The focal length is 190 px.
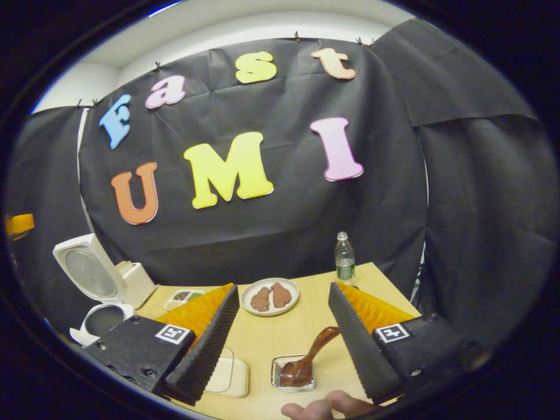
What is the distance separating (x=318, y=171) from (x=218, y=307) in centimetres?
70.7

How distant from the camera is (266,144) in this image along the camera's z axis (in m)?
0.736

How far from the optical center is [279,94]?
698 millimetres

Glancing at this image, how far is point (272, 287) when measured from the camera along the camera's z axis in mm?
617

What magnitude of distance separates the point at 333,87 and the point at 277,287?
1.009 m

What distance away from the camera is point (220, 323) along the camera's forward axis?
8.8 cm

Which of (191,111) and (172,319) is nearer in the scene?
(172,319)

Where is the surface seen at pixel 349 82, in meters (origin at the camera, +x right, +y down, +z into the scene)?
(0.335, -0.714, 0.664)

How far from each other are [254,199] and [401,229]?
703mm

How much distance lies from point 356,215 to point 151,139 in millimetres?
1040

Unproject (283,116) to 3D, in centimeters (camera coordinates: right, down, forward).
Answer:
(1.5, -46.0, 71.7)

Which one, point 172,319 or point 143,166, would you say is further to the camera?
point 143,166

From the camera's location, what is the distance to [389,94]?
0.648m

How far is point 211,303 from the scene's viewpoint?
0.345 feet

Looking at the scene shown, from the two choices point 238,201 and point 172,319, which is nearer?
point 172,319

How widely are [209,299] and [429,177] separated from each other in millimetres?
972

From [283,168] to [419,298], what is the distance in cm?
116.2

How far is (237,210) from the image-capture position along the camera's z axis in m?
0.760

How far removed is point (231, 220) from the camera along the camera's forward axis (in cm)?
76.3

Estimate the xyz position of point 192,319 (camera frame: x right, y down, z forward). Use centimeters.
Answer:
(-5.1, 7.1, 8.0)

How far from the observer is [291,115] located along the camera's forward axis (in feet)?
2.341
